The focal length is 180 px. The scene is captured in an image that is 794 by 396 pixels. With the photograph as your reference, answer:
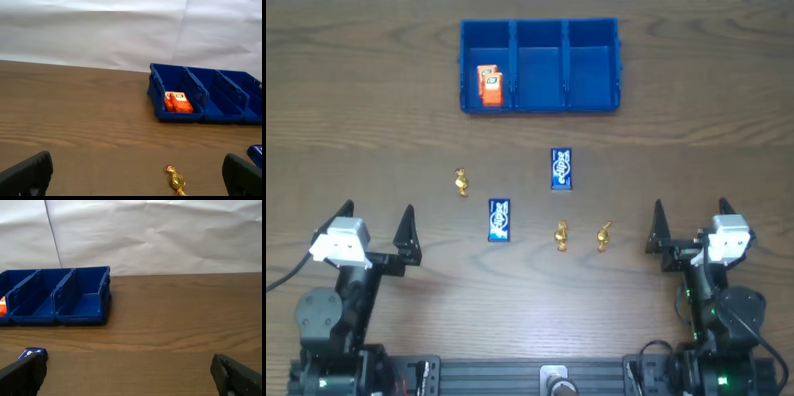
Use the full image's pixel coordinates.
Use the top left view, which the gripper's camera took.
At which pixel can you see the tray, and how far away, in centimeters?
(246, 111), 38.7 centimeters

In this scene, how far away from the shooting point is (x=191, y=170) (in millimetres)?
296

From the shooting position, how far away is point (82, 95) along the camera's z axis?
1.450 ft

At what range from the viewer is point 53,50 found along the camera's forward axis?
547 millimetres

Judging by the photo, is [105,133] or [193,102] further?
[193,102]

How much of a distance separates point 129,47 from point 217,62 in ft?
0.99

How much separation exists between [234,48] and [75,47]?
0.51 meters

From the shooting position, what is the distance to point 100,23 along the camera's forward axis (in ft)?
1.67

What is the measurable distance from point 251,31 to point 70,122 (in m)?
0.60

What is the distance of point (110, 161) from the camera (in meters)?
0.29

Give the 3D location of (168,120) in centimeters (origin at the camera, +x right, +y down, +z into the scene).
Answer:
(8.5, 5.2, 40.3)

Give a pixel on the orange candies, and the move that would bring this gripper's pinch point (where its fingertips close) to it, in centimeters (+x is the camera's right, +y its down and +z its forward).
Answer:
(178, 102), offset (10.2, -2.7, 29.3)

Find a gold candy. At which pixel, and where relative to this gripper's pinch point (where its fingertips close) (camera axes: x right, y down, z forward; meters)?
(176,180), offset (0.067, 0.088, 0.168)

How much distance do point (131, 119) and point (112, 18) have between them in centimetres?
30.4

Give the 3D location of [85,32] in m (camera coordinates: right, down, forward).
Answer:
(-0.134, -0.194, 0.522)

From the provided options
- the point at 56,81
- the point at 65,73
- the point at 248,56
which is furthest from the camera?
the point at 248,56

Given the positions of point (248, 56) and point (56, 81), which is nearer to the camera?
point (56, 81)

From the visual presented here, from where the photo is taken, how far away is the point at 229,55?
0.59 metres

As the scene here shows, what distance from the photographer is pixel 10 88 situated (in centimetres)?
42.5

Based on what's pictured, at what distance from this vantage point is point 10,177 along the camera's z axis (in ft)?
0.24
